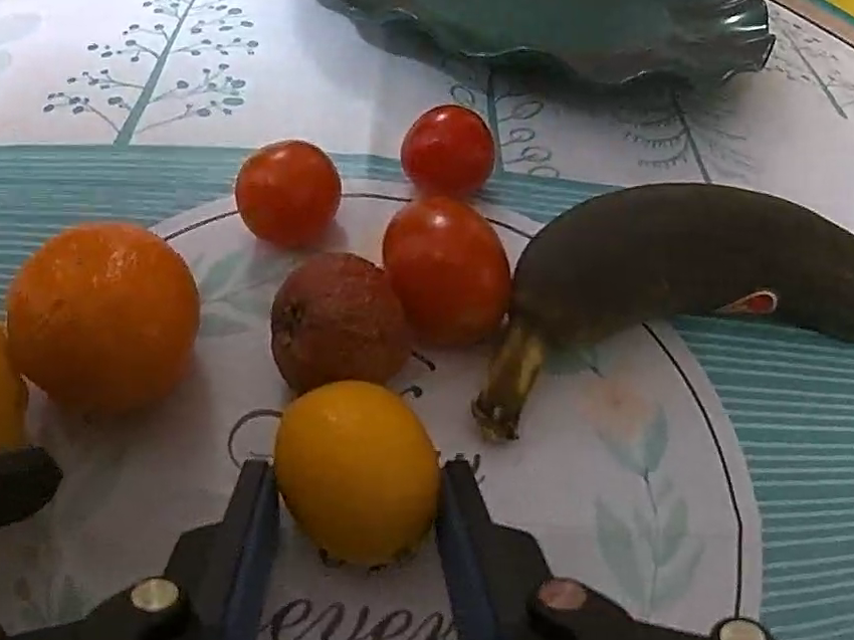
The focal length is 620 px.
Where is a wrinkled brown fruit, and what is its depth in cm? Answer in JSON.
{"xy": [339, 321], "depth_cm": 12.8}
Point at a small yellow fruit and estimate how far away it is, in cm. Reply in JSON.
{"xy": [359, 471], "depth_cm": 10.7}
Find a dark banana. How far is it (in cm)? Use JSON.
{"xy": [705, 265], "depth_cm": 14.0}
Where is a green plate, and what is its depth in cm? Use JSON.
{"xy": [535, 14], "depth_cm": 24.1}
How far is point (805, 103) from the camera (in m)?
0.228
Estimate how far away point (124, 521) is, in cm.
12.7
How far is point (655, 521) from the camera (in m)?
0.127
